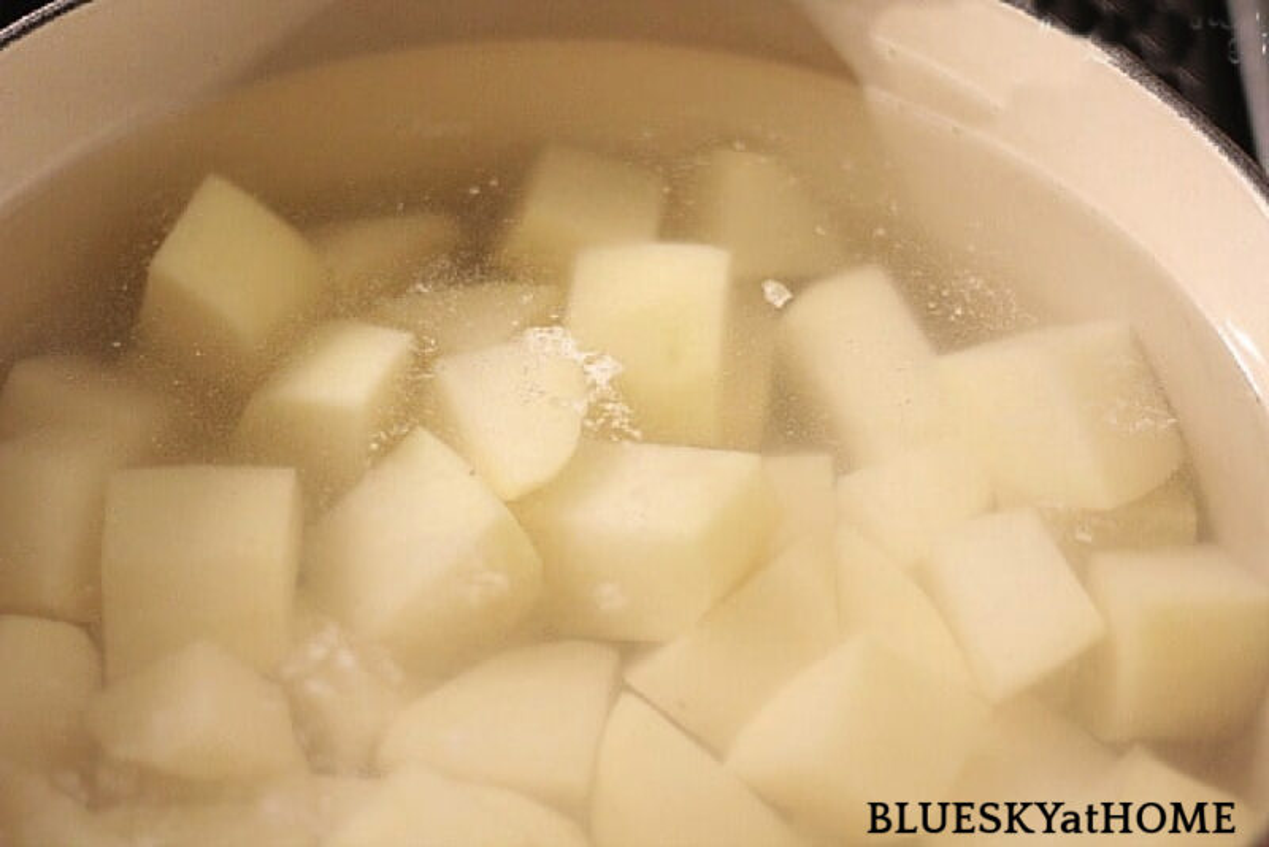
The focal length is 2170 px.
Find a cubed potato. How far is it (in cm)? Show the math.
Pixel: (647, 536)
Endpoints: (546, 571), (771, 495)
Size in pixels = sqrt((771 - 546)^2 + (571 - 495)^2) = 237 px
True size: about 3.8 cm
Depth = focal length * true size / size in pixels = 2170 * 3.8 / 237 = 34.8 cm
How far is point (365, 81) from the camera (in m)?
0.401
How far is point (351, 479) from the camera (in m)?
0.359
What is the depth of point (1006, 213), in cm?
39.3
